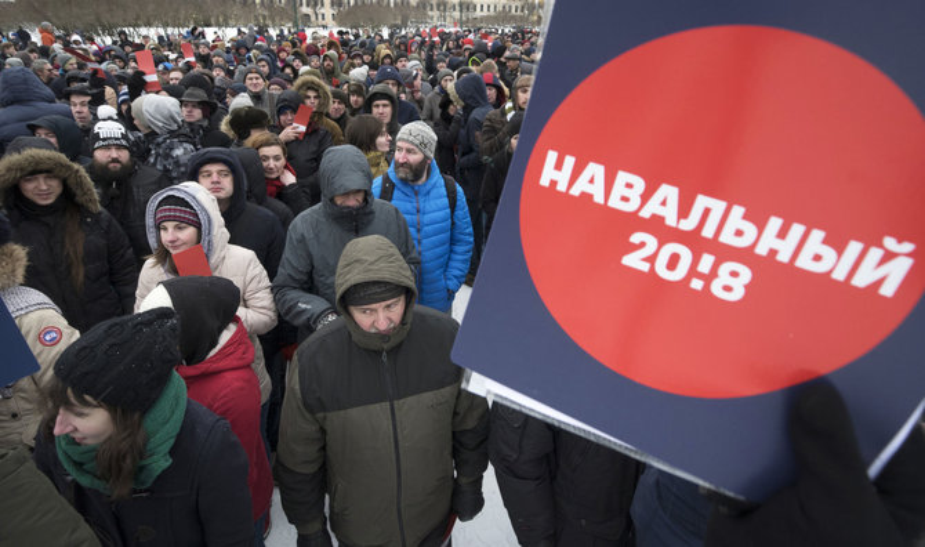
Prompt: Give me a length estimate for the hooded sweatshirt at (218, 365). Answer in metres.
Response: roughly 0.67 m

Prompt: From where this photo was taken, how far away is the hooded sweatshirt at (218, 365) in metres?
Response: roughly 1.65 m

